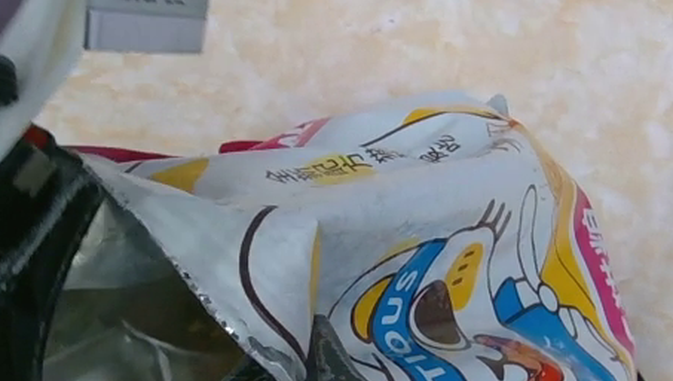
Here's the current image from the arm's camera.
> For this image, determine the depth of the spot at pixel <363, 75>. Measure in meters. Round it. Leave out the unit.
0.45
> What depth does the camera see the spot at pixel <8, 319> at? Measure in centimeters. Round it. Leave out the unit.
15
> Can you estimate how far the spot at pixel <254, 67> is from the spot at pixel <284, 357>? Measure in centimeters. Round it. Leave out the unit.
36
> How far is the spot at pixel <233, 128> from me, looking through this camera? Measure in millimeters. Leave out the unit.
432
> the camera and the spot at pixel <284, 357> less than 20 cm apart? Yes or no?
yes
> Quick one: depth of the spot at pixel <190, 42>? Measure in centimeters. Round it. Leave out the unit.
17
